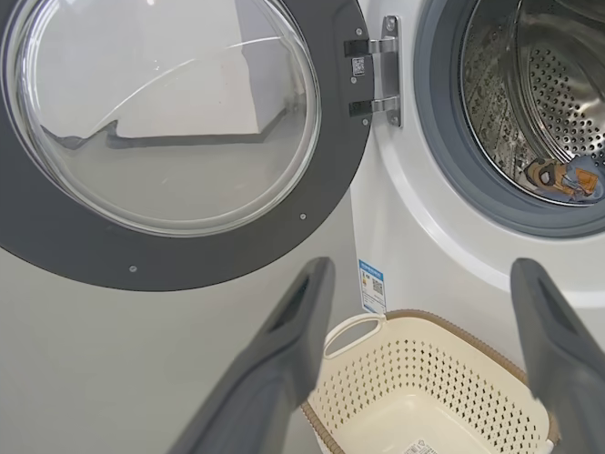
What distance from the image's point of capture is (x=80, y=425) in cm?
70.7

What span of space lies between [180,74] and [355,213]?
1.105 ft

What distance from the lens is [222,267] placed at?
1.814 feet

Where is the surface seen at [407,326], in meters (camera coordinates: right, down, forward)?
(0.141, 0.135, 0.602)

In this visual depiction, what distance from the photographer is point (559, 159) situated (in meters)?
0.594

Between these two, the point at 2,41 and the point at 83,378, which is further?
the point at 83,378

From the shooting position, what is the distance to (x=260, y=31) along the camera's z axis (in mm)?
438

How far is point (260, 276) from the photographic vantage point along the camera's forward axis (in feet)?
3.155

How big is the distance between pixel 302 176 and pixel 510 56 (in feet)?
1.252

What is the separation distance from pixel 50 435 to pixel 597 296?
72.5cm

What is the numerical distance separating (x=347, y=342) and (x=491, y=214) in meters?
0.248

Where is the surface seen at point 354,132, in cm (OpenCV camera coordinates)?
(6.2, -11.4, 53.8)

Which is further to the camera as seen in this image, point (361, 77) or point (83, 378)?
point (83, 378)

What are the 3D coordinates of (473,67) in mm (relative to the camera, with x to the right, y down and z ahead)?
(223, -212, 552)

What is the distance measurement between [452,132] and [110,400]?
62.2 centimetres

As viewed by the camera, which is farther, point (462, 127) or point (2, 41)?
point (462, 127)

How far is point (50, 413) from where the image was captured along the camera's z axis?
28.98 inches

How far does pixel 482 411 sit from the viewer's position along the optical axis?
0.549 meters

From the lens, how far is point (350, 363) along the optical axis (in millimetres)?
589

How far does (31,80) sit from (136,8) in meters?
0.101

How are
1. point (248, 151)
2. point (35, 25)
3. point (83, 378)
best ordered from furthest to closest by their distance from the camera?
point (83, 378) → point (248, 151) → point (35, 25)

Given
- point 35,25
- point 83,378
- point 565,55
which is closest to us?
point 35,25

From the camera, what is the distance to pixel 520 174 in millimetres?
581
